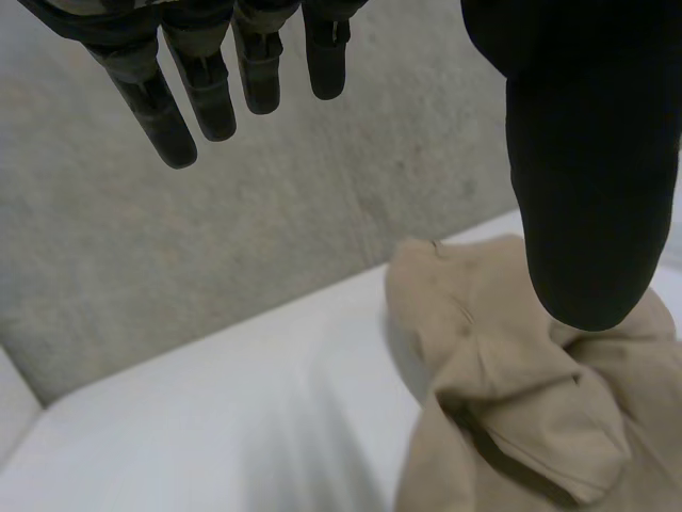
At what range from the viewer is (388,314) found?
0.550m

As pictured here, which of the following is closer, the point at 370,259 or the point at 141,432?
the point at 141,432

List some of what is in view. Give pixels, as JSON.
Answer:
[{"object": "shorts", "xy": [512, 396]}]

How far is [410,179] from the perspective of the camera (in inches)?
28.15

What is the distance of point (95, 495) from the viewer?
15.50 inches

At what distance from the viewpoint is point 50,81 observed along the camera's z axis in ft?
1.804

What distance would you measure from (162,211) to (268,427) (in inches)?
14.67

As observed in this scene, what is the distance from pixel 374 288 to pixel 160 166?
1.196ft

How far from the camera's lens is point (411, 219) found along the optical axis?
2.402 ft

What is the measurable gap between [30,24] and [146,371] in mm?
491

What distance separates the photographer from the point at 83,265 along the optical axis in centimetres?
61.2

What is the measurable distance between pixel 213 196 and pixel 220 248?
80 mm

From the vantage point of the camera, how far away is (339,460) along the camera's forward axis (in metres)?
0.345

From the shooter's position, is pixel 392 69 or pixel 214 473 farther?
pixel 392 69

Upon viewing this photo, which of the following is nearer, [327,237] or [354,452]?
[354,452]

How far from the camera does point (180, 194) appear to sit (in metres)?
0.625

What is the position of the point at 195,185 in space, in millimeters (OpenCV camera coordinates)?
(-220, -112, 628)

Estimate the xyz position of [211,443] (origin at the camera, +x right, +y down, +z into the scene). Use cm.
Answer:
(-13.0, 18.3, 41.5)
